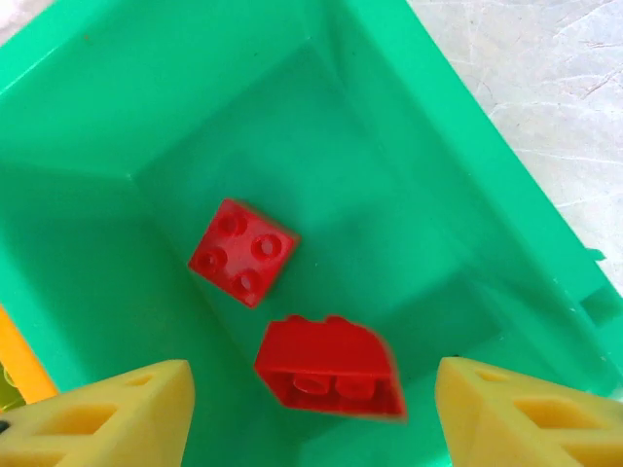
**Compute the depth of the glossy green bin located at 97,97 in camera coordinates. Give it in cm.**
approximately 11.0 centimetres

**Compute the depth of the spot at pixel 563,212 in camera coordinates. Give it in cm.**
approximately 14.8 centimetres

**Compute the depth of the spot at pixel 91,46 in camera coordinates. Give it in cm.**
approximately 9.4 centimetres

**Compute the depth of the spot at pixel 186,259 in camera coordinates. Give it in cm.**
approximately 16.8 centimetres

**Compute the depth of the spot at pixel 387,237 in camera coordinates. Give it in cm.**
approximately 15.6 centimetres

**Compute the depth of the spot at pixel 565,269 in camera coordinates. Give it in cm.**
approximately 7.8 centimetres

